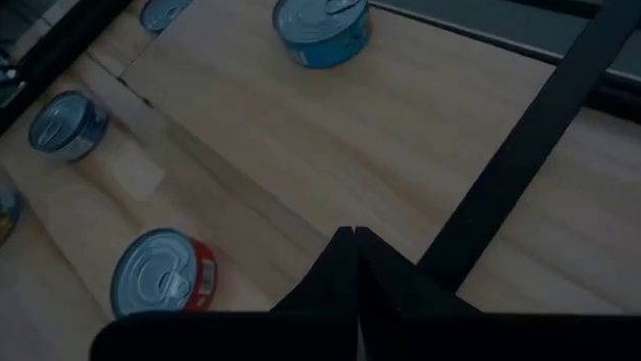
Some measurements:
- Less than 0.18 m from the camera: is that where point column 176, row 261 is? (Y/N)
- N
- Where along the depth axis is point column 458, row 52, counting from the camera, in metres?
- About 0.272 m.
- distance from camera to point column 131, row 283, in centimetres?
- 28.5 cm.
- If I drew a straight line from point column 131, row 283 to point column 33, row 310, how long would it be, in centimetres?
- Estimated: 15.3 cm.
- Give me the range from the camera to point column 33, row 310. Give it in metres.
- 0.342 m, roughly.
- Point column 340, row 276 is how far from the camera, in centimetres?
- Approximately 6.9 cm.
